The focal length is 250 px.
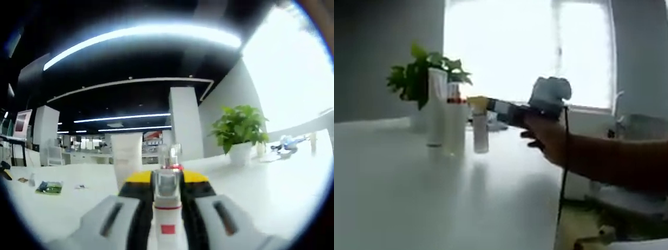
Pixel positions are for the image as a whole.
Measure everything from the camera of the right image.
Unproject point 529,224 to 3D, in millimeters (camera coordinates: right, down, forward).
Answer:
(35, 106, 257)

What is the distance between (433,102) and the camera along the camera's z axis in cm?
47.5

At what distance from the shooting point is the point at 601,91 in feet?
7.441

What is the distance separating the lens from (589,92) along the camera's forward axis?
229.6 cm

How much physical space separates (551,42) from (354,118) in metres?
2.555

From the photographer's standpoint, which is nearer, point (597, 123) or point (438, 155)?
point (438, 155)

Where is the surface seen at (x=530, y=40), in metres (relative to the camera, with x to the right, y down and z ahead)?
(0.324, -0.826, 2.383)

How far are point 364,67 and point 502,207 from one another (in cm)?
312.2

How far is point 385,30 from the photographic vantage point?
2.679 meters

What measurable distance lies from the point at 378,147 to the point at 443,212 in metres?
0.418

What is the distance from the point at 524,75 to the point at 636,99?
1.130m

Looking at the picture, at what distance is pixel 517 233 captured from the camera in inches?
9.31

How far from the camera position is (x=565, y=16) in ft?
7.499

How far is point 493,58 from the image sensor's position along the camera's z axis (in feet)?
8.094

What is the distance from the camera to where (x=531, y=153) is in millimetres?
680
